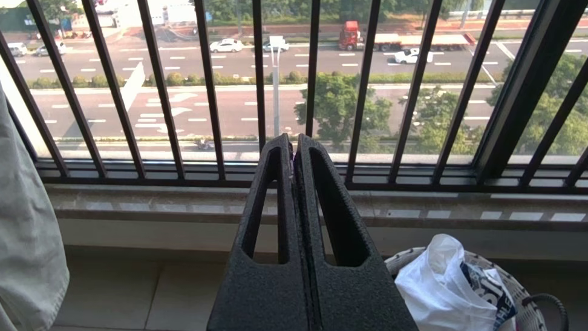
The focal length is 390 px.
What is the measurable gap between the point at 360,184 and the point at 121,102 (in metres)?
0.72

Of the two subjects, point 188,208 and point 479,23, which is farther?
point 188,208

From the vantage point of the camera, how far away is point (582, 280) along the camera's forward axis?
50.90 inches

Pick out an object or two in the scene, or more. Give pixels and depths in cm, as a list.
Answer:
- garment (445, 298): 80.7 cm
- basket (532, 316): 89.3 cm

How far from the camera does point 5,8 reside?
884 millimetres

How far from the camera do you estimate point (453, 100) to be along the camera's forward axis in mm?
1072

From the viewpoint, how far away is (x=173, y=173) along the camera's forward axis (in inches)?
47.51

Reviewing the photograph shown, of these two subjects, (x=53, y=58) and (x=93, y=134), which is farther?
(x=93, y=134)

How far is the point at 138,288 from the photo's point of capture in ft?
4.04

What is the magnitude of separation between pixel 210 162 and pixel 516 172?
911mm

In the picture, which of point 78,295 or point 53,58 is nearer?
point 53,58

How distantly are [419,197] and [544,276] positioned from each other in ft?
1.61

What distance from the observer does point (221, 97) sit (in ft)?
3.48

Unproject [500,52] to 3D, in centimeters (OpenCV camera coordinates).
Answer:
(48.5, -26.8, 98.4)

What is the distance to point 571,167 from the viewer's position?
1.21m

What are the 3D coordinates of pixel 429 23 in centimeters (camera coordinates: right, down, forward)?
(29.2, -31.1, 89.4)

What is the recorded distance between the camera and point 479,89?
1.06 meters

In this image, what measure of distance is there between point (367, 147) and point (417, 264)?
42.0 centimetres
